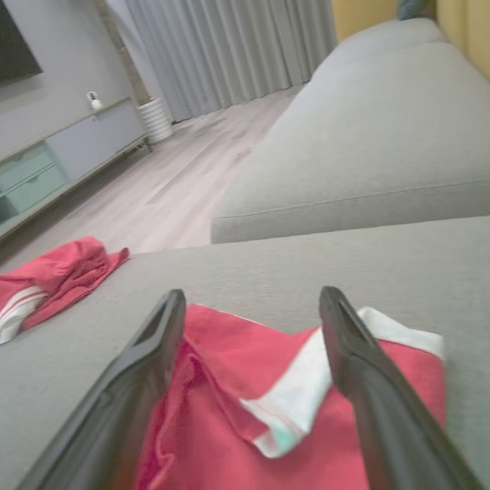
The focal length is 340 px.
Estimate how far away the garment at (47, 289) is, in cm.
47.1
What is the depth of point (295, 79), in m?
3.411
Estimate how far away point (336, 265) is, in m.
0.327
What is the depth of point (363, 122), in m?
0.663
